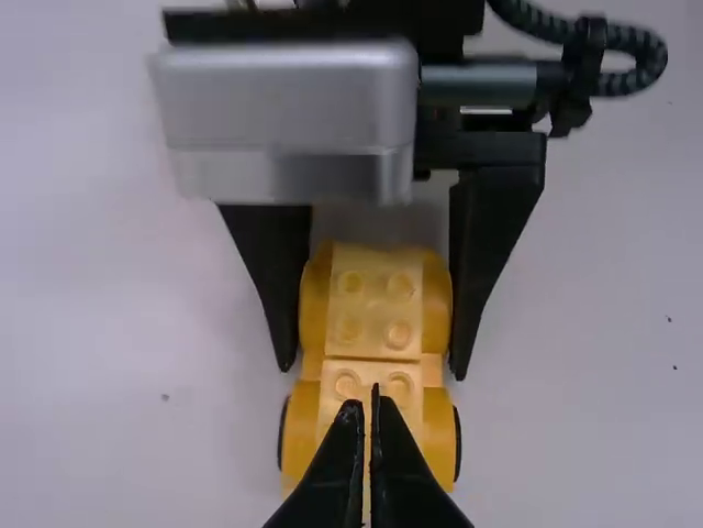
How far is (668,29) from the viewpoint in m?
0.248

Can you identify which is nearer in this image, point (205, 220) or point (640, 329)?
point (640, 329)

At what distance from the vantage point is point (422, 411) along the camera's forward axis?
136 mm

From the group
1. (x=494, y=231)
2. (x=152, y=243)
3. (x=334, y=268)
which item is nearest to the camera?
(x=494, y=231)

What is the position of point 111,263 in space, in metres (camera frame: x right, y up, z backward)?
(-0.115, 0.002, -0.197)

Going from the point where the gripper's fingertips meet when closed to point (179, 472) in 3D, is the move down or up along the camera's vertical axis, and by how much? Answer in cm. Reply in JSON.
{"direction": "down", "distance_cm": 4.3}

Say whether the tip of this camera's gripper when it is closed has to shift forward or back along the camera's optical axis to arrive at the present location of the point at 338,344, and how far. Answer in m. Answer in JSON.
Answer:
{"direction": "forward", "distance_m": 0.049}

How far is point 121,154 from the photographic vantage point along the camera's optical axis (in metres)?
0.220

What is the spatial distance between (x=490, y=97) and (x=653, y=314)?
0.437 ft

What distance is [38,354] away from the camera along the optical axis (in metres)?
0.181

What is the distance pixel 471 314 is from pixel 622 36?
0.289 ft

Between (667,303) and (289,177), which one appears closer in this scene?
(289,177)

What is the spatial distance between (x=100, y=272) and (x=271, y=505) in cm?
12.7

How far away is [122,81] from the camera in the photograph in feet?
0.786

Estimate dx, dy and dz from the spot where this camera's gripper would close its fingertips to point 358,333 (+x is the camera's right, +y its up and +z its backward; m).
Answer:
(-0.001, 0.012, -0.049)

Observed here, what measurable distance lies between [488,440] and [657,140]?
17.6 cm

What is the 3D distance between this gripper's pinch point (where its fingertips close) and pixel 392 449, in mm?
27

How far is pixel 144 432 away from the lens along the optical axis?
0.551 feet

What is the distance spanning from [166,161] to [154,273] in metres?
0.062

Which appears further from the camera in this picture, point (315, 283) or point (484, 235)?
point (315, 283)

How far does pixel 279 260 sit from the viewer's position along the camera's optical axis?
5.61 inches

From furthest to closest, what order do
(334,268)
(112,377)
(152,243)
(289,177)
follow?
(152,243) → (112,377) → (334,268) → (289,177)

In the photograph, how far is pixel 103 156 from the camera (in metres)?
0.220

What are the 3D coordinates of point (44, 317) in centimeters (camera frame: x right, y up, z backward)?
(-13.9, -2.2, -18.7)

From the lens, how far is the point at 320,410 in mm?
138

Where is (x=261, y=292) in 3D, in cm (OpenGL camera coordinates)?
(-3.4, -0.8, -14.8)

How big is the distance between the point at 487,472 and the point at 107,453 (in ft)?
0.481
